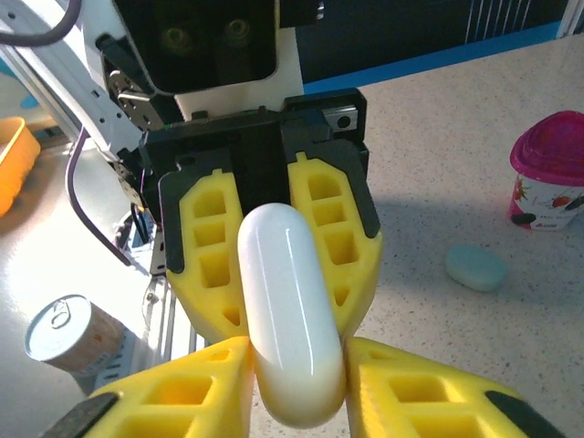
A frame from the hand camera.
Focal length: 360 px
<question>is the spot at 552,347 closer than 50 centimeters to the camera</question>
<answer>Yep</answer>
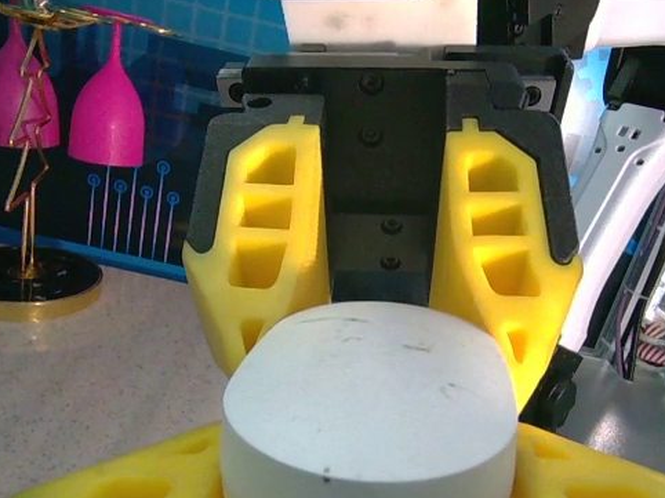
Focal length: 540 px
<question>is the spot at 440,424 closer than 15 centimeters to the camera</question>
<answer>Yep</answer>
